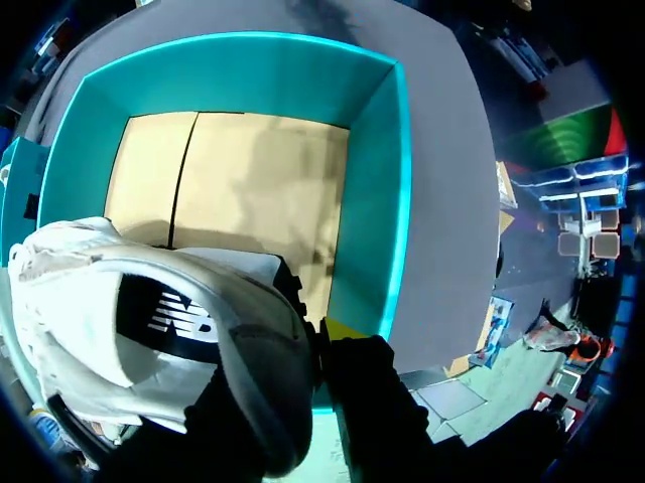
Question: Estimate depth: the spot at x=466, y=106.
(1) 12.4 in
(2) 24.0 in
Answer: (1) 12.4 in

Question: From the camera, how far is the spot at x=348, y=252?
(1) 17.0 in
(2) 8.7 in
Answer: (2) 8.7 in

Question: Estimate how far from the lens the spot at x=338, y=221 is.
(1) 19.8 in
(2) 10.3 in
Answer: (2) 10.3 in

